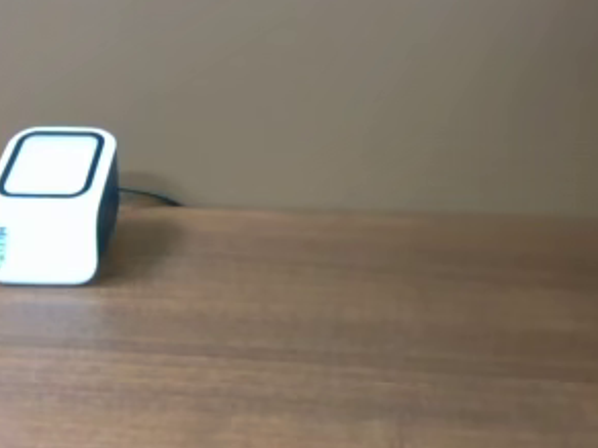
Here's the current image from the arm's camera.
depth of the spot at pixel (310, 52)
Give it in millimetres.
589

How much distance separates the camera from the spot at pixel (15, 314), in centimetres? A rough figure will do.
47

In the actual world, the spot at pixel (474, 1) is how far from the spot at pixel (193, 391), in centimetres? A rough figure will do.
40

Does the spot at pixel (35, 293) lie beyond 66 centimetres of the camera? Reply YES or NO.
NO

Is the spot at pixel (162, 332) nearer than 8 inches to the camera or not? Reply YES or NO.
NO

